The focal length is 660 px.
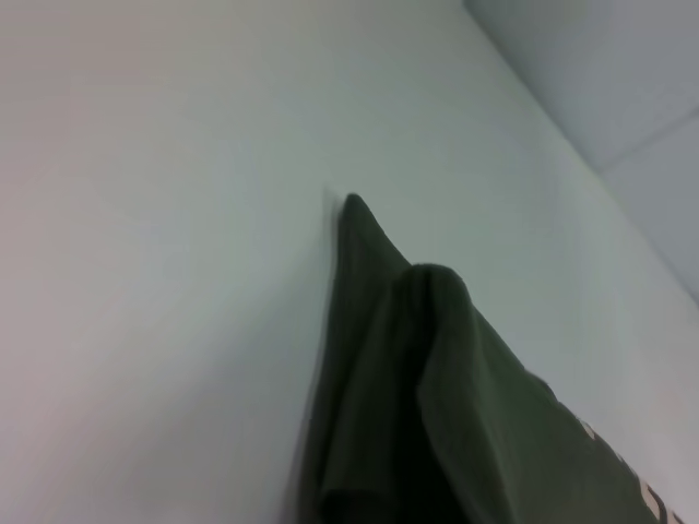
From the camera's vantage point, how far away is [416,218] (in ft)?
1.428

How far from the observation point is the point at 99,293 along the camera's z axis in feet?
0.693

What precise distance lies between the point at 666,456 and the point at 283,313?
1.575 feet

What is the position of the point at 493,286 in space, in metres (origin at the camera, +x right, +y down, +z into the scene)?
(0.109, 0.015, 0.481)

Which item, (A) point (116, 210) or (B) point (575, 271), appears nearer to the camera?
(A) point (116, 210)

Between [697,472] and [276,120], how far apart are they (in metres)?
0.564

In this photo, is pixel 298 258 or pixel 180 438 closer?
pixel 180 438

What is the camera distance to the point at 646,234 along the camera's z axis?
1.135 m

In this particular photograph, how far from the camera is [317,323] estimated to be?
0.293m

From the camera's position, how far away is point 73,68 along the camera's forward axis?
25.6 centimetres

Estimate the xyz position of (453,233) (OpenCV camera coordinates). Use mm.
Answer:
(79, -24, 474)

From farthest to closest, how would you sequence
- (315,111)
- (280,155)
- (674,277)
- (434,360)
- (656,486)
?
(674,277) > (656,486) > (315,111) > (280,155) > (434,360)

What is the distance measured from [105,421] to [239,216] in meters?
0.120

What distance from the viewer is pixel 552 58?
944 millimetres

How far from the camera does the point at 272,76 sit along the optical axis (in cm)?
37.8

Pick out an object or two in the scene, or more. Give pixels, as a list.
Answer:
- cloth (437,415)

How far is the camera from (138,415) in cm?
20.0

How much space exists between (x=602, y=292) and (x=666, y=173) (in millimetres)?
441
